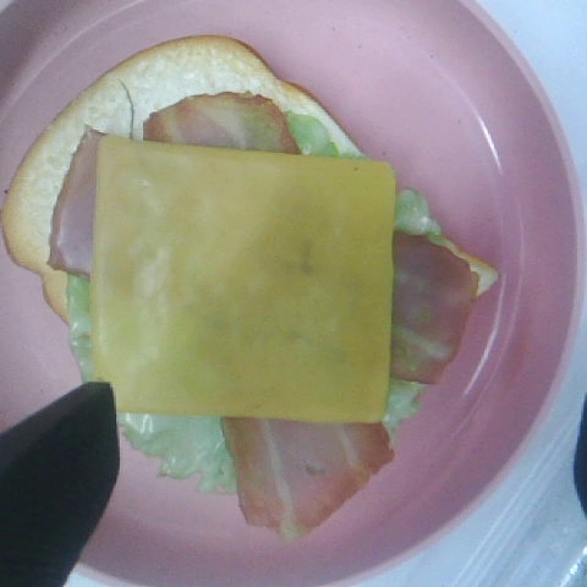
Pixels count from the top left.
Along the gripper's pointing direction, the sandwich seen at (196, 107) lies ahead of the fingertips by 8.1 cm.
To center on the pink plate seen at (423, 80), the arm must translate right.
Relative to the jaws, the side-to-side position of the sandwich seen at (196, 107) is 4.3 cm left.
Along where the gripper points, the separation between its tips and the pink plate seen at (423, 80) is 11.6 cm.
